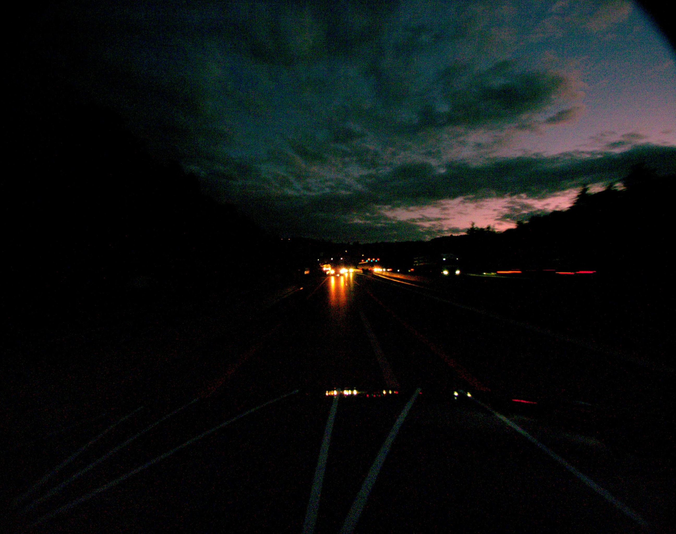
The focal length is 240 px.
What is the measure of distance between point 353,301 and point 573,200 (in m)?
47.5

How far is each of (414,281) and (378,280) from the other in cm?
837

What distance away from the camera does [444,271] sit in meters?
39.5

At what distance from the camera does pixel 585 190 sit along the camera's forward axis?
123ft

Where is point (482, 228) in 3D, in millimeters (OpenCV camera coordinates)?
(47102, -13605, 78001)

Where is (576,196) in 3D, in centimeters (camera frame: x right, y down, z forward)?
(3785, -1165, 3783)

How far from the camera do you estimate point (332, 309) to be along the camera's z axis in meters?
9.46

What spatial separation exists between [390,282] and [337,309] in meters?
15.4

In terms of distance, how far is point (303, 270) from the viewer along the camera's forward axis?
62789 millimetres

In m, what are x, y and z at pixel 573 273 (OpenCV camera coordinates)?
(26.08, 0.44, 26.45)

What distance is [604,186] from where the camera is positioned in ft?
122

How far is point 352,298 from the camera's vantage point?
40.4 ft

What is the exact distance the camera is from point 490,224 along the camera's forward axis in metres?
73.4

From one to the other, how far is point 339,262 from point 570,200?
40.2m

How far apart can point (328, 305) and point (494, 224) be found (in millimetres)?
76429

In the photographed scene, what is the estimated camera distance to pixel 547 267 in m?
29.8

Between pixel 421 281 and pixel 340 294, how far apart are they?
6114mm

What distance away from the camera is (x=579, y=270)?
84.3ft
